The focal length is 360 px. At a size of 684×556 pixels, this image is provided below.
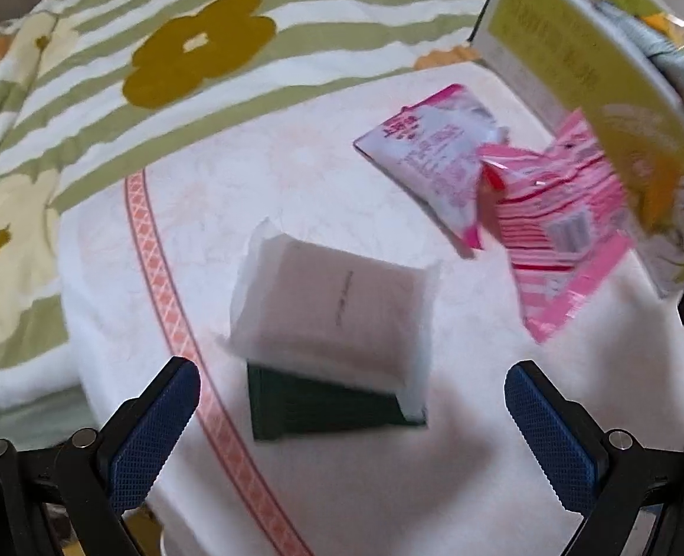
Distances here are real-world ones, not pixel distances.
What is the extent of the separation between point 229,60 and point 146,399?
0.548m

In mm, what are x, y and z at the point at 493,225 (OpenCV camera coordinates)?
(107, -37, 240)

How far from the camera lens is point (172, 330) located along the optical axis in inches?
7.85

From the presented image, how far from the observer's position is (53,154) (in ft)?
1.403

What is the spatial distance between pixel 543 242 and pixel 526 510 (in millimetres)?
179

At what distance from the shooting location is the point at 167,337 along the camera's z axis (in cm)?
19.8

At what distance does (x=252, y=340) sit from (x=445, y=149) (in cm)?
15.7

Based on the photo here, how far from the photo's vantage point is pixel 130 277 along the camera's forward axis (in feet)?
0.674

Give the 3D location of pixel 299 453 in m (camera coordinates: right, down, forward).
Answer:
(-0.025, 0.099, 0.188)

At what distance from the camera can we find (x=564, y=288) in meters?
0.205

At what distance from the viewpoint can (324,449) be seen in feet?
0.623

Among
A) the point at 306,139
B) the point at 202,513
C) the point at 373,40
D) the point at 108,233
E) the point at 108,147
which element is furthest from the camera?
the point at 373,40

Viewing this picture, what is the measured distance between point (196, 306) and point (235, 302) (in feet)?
0.080

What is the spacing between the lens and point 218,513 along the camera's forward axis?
0.171 metres

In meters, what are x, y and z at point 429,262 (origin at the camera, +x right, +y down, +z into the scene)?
(0.056, -0.010, 0.229)

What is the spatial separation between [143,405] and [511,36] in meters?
0.360

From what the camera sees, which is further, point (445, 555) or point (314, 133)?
point (314, 133)

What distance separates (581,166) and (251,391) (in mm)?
240

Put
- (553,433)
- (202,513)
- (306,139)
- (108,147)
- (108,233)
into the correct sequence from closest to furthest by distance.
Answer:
(553,433)
(202,513)
(108,233)
(306,139)
(108,147)

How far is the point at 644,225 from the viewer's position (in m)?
0.226

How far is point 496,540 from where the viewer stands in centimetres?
17.6

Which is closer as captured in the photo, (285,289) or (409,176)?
(285,289)

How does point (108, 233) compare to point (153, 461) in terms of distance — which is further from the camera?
point (108, 233)
